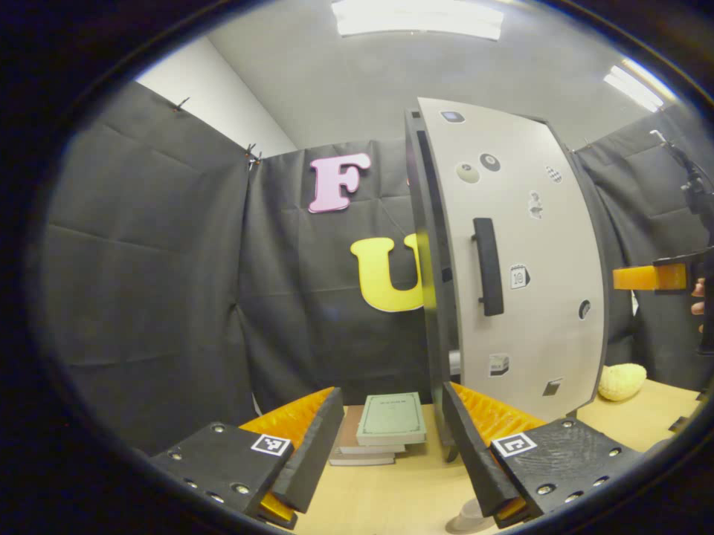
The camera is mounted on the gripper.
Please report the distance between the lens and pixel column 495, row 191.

About 350 mm from the camera.

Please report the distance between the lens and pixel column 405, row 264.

About 926 mm from the camera.

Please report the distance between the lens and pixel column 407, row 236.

About 950 mm from the camera.

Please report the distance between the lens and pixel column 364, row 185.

About 1049 mm from the camera.

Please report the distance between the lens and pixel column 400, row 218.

About 978 mm from the camera.

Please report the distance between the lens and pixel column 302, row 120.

About 2073 mm from the camera.

